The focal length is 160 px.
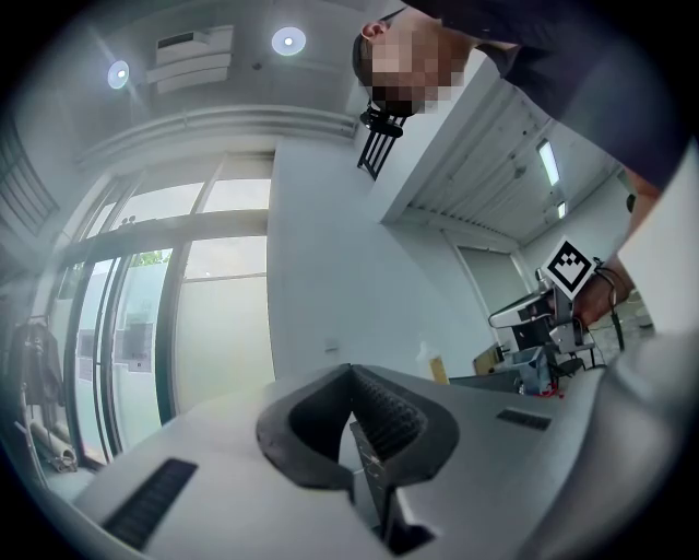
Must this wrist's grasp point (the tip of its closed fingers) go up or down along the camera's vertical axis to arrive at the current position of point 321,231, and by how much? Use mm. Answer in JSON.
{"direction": "up", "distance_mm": 536}

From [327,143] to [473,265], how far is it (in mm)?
3435

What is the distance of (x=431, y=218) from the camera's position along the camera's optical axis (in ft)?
7.12

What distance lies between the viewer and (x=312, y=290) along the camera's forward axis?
121.6 centimetres

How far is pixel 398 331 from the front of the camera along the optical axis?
4.197 ft

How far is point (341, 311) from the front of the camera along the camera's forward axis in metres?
1.21

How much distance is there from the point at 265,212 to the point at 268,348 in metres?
1.51

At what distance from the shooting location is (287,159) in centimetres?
196.6

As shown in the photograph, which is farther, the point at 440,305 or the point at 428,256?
the point at 428,256

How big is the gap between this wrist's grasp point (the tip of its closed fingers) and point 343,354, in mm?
1058

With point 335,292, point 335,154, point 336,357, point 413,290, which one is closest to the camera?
point 336,357

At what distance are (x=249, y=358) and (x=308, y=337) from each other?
0.56 m

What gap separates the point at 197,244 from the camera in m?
1.38

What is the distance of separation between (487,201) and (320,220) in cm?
276.9

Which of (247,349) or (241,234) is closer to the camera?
(247,349)

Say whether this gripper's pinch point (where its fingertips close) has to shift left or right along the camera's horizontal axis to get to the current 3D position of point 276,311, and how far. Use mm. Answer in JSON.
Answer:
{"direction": "left", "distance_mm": 494}

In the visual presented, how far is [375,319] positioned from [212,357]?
4.386ft

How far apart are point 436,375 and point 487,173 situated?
261.0 cm

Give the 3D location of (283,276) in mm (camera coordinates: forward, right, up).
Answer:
(1189, -490, 45)

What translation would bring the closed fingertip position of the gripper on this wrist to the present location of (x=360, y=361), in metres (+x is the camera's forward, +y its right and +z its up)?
(0.973, 0.078, -0.501)

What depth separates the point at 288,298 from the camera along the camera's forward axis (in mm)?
1129

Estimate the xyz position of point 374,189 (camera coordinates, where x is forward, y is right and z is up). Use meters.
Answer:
(1.858, 0.313, 1.137)

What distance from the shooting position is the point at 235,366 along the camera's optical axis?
3.424 feet

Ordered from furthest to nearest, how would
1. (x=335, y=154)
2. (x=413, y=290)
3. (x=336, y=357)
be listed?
(x=335, y=154) → (x=413, y=290) → (x=336, y=357)

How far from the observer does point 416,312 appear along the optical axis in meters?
1.43

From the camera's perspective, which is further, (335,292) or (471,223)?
(471,223)

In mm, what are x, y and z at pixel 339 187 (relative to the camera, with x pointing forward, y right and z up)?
(1944, -122, 1216)
